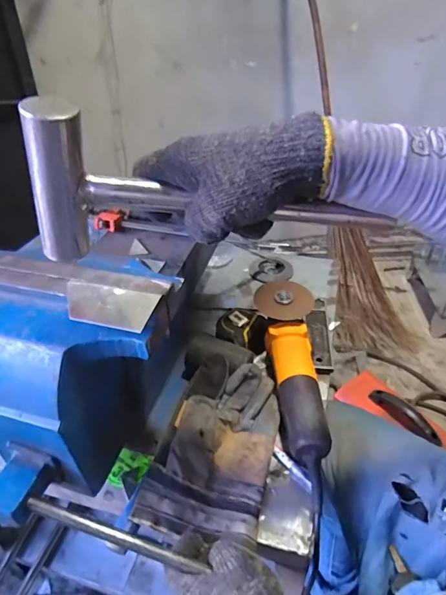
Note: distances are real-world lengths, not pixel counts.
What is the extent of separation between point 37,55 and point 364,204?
1.447m

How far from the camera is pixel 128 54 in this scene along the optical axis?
1415 millimetres

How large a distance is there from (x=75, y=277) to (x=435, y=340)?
1.337 m

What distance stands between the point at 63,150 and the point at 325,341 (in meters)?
0.545

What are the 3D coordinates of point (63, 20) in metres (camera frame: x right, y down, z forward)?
(-0.514, -0.894, 1.338)

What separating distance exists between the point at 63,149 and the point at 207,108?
1418 millimetres

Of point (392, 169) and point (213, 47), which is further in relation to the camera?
point (213, 47)

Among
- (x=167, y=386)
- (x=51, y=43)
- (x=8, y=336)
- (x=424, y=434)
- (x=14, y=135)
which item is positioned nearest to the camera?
(x=8, y=336)

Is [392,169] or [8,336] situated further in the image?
[8,336]

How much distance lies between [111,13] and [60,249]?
1.343m

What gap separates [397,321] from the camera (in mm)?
1539

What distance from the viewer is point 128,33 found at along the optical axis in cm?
138.3

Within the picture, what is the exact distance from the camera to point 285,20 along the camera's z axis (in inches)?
57.30

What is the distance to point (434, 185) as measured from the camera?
304mm

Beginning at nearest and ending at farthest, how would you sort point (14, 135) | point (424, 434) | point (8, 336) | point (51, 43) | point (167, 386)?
1. point (8, 336)
2. point (167, 386)
3. point (424, 434)
4. point (51, 43)
5. point (14, 135)

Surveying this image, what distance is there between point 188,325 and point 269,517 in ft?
1.126

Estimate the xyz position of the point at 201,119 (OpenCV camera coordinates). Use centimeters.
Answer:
(-8.0, -67.8, 157.8)

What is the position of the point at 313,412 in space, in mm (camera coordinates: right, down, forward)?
(118, 151, 544)

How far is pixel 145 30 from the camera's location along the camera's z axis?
1.393m

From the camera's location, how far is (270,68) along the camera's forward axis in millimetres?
1524

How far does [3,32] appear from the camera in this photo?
122.9 cm

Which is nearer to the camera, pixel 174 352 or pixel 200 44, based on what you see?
pixel 174 352

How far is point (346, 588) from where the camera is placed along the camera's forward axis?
0.732 m
